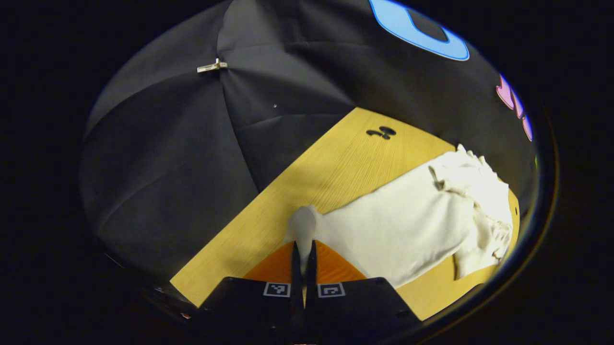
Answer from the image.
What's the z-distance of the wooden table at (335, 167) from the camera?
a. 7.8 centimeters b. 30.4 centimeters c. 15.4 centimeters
b. 30.4 centimeters
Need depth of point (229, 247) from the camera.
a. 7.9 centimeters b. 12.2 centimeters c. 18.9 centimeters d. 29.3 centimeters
c. 18.9 centimeters
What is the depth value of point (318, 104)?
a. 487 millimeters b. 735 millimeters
a. 487 millimeters
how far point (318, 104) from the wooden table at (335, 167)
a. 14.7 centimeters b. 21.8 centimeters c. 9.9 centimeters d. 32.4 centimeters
d. 32.4 centimeters
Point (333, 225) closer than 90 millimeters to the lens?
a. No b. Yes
a. No
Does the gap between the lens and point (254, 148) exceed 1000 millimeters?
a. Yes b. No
b. No
